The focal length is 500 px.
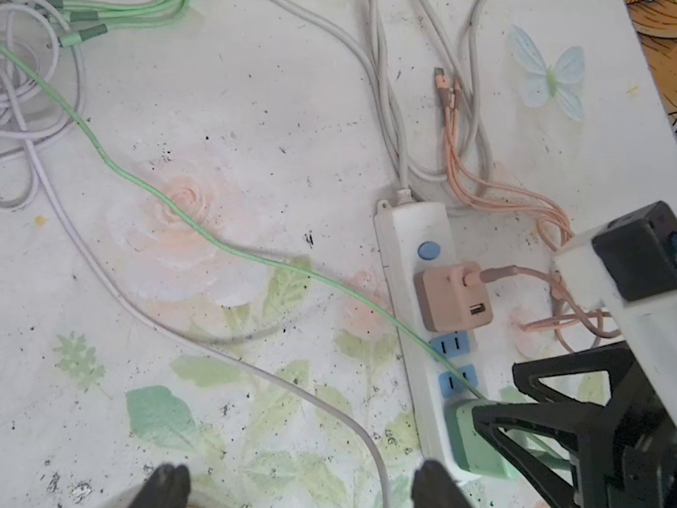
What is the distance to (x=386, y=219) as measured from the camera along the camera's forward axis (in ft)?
1.26

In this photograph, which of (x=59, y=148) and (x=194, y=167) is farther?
(x=194, y=167)

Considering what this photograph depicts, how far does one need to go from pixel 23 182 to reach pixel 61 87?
0.214 ft

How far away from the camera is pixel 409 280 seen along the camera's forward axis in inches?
14.71

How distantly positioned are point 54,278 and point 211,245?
0.10 m

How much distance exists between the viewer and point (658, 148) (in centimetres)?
58.1

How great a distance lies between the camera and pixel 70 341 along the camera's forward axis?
29.6 cm

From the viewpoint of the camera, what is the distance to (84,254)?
0.30 metres

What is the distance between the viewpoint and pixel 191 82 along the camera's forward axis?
0.35m

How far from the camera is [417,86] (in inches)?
17.42

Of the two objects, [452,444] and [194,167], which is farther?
[452,444]

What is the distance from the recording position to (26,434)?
0.921ft

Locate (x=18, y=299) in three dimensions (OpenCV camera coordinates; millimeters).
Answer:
(-191, 25, 287)

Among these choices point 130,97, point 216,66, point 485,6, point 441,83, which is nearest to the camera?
point 130,97

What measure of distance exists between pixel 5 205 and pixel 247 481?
0.730ft

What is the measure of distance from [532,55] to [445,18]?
0.355 feet

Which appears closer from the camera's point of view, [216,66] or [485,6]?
[216,66]

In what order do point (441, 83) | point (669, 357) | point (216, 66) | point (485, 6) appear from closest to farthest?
point (669, 357) → point (216, 66) → point (441, 83) → point (485, 6)

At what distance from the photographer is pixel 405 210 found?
0.38 metres

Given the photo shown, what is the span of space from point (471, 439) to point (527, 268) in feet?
0.51

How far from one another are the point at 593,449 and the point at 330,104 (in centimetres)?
27.9

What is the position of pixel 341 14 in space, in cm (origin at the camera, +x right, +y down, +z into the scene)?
(0.1, -19.4, 41.7)

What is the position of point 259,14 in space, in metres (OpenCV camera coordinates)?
(-0.064, -0.180, 0.383)
